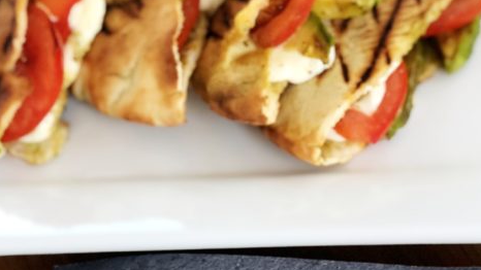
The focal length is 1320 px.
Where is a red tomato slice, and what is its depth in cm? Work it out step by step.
Position in the image: (37, 73)
Endpoints: (22, 137), (46, 13)
Span in pixels = sqrt((46 - 22)**2 + (137 - 13)**2) = 126 px
Real span ~ 5.6 cm
Depth = focal length * real span / span in pixels = 1320 * 5.6 / 126 = 58.7 cm
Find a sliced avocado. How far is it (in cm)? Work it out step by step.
Position in the image: (415, 76)
Endpoints: (391, 138), (430, 39)
Span in pixels = sqrt((430 - 391)**2 + (138 - 39)**2) = 106 px
Real span ~ 4.8 cm
Depth = focal length * real span / span in pixels = 1320 * 4.8 / 106 = 59.8 cm
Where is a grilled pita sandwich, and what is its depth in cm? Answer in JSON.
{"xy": [399, 28], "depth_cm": 56.7}
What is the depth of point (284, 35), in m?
0.564
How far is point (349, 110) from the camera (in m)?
0.570
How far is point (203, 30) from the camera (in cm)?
59.3
